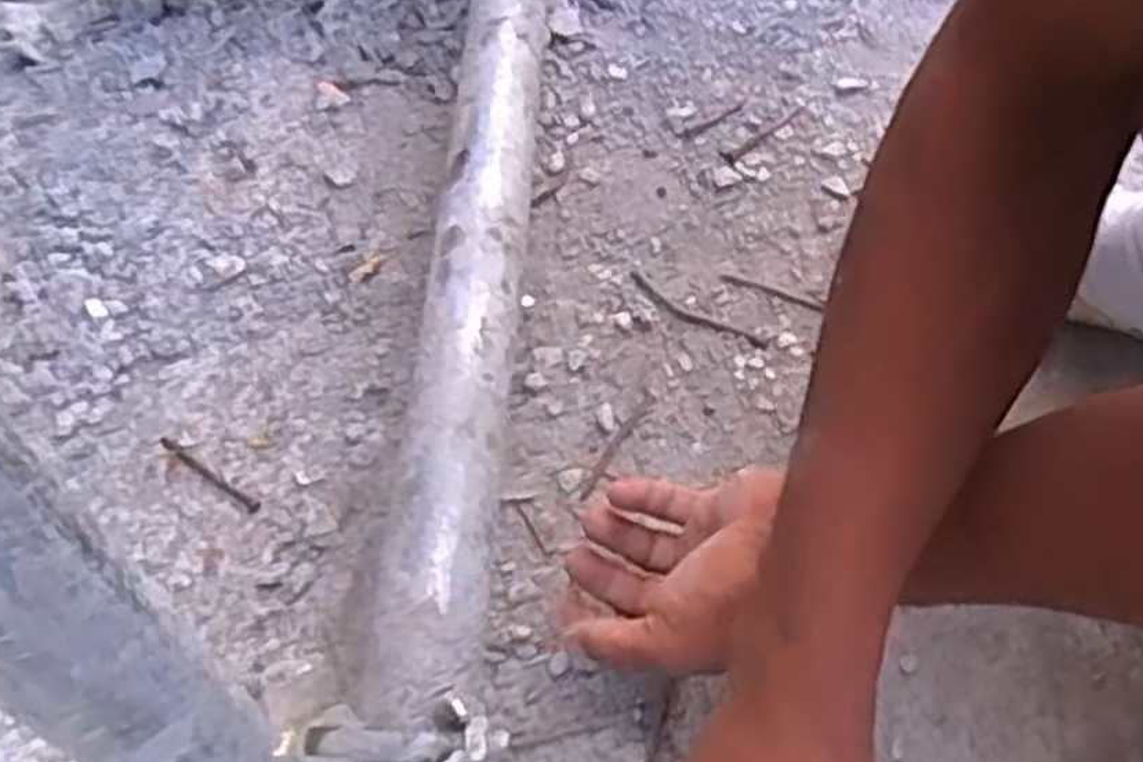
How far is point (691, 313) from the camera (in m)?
0.66
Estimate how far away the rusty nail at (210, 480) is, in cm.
59.0
